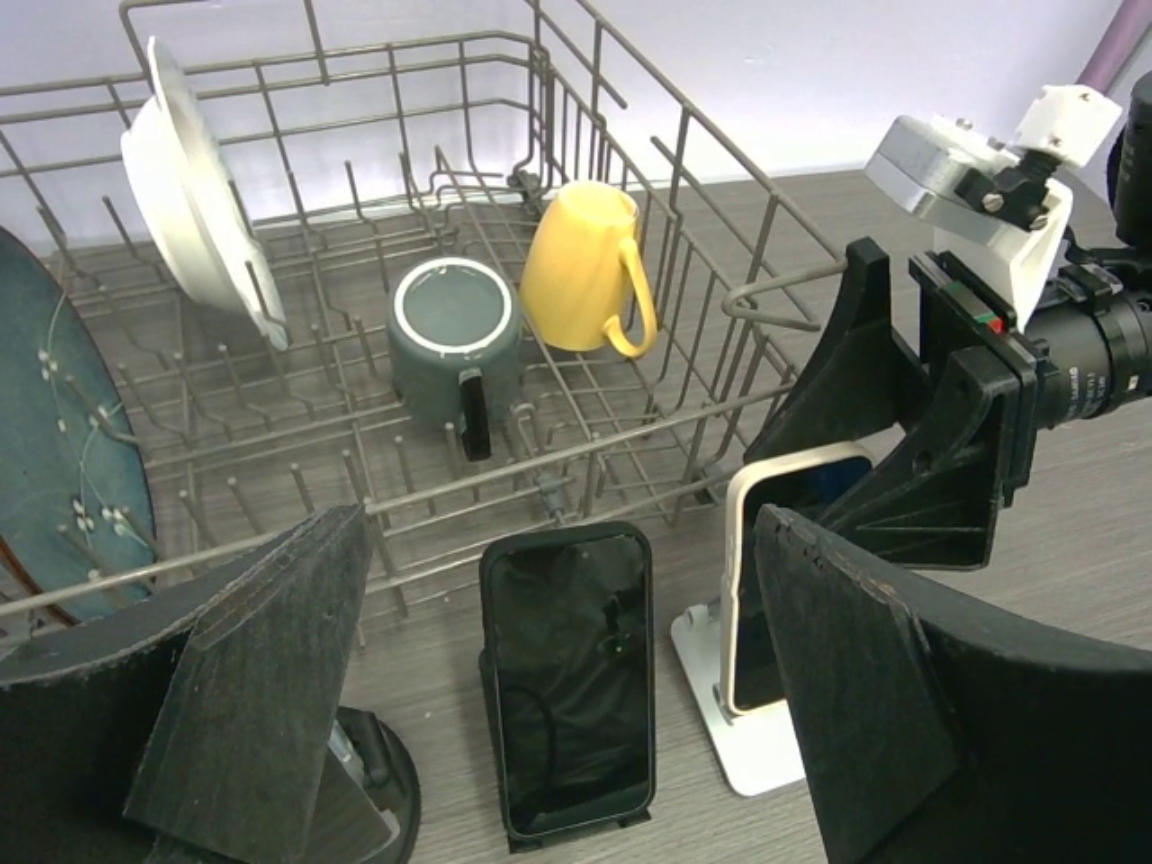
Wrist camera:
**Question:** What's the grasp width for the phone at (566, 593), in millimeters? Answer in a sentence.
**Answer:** The true width of the phone at (566, 593) is 76mm.

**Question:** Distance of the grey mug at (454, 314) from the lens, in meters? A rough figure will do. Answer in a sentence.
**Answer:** The distance between the lens and the grey mug at (454, 314) is 0.42m.

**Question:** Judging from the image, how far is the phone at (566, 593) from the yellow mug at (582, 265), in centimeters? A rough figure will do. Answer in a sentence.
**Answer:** The distance from the phone at (566, 593) to the yellow mug at (582, 265) is 24cm.

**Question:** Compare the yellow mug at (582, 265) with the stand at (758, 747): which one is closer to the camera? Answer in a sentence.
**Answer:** Between the yellow mug at (582, 265) and the stand at (758, 747), the one that comes first in depth is the stand.

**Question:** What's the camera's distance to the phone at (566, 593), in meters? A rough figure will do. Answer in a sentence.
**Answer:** Relative to the camera, the phone at (566, 593) sits at a depth of 0.30m.

